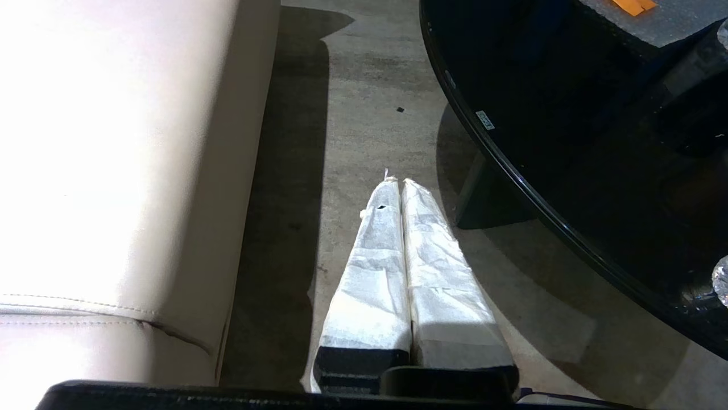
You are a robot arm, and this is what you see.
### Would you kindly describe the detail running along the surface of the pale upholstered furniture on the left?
A line of stitching.

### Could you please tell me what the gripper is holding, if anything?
The gripper doesn't appear to be holding anything.

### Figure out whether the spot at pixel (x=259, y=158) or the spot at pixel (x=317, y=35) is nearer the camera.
spot at pixel (x=259, y=158)

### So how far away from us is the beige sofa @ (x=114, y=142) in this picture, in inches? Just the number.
12.8

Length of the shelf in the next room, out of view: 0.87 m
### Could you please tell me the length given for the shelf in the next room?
The shelf's length is given as 0.87 m.

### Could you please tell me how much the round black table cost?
I can't tell from the photo.

